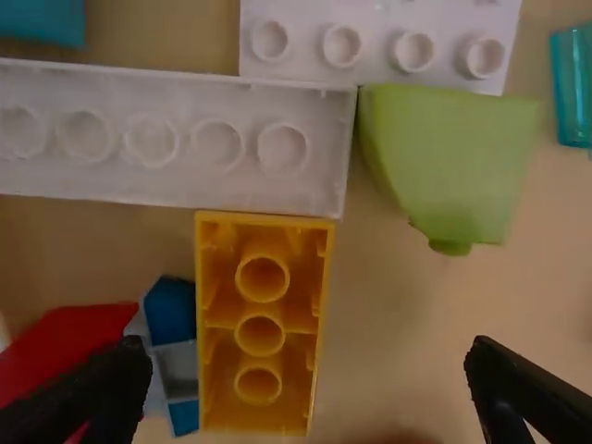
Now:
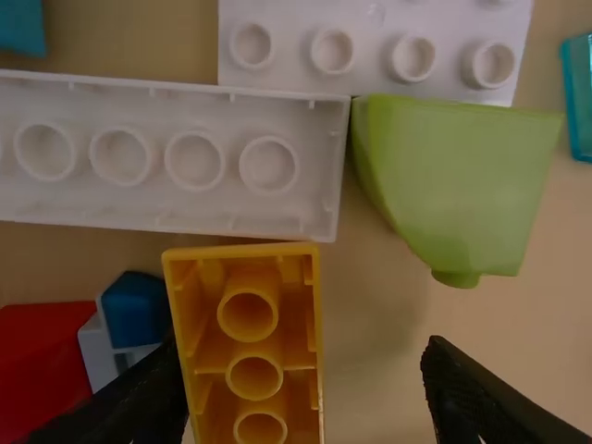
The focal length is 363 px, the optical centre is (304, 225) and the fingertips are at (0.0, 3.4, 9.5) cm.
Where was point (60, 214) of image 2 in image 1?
[98, 192]
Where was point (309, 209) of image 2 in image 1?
[319, 188]
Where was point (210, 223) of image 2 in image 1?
[230, 201]
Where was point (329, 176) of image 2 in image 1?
[338, 158]
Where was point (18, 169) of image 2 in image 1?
[58, 151]
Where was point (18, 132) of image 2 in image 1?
[60, 118]
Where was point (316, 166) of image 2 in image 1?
[326, 150]
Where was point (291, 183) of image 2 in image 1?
[304, 165]
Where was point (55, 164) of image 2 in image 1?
[93, 147]
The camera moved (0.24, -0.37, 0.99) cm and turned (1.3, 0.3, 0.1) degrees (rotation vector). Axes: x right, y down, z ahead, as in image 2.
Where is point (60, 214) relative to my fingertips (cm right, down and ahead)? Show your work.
Same point in image 1: (98, 192)
Lens distortion: small
Without the rotation = (98, 192) rotated by (-1.3, -0.3, -0.1) degrees = (96, 201)
Shift in x = 96 − 60 = 36 px
Pixels from centre = 96 − 304 = -208 px
Depth = (focal length × move right − pixels from centre × move ahead) ÷ shift = (363 × 0.24 − (-208) × 0.99) ÷ 36 = (87.12 − (-205.92)) ÷ 36 = 293.04 ÷ 36 = 8.1 cm
Right of the camera = (x − centre x) × depth ÷ focal length = (60 − 304) × 8.1 ÷ 363 = -5.4 cm
Down from the camera = (y − centre y) × depth ÷ focal length = (214 − 225) × 8.1 ÷ 363 = -0.2 cm
Offset = (right, down, depth) − fingertips = (-5.4, -0.2, 8.1) − (0.0, 3.4, 9.5) = (-5.4, -3.6, -1.4) cm
Would the fingertips close on that exact spot? no
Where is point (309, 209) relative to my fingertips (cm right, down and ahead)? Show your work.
Same point in image 1: (319, 188)
Lens distortion: small
Without the rotation = (319, 188) rotated by (-1.3, -0.3, -0.1) degrees = (317, 196)
Shift in y = 196 − 209 = -13 px
Pixels from centre = 196 − 225 = -29 px
Depth = (focal length × move down − pixels from centre × move ahead) ÷ shift = (363 × (-0.37) − (-29) × 0.99) ÷ (-13) = (-134.31 − (-28.71)) ÷ (-13) = -105.6 ÷ (-13) = 8.1 cm
Right of the camera = (x − centre x) × depth ÷ focal length = (309 − 304) × 8.1 ÷ 363 = 0.1 cm
Down from the camera = (y − centre y) × depth ÷ focal length = (209 − 225) × 8.1 ÷ 363 = -0.4 cm
Offset = (right, down, depth) − fingertips = (0.1, -0.4, 8.1) − (0.0, 3.4, 9.5) = (0.1, -3.8, -1.4) cm
Would the fingertips close on that exact spot? no
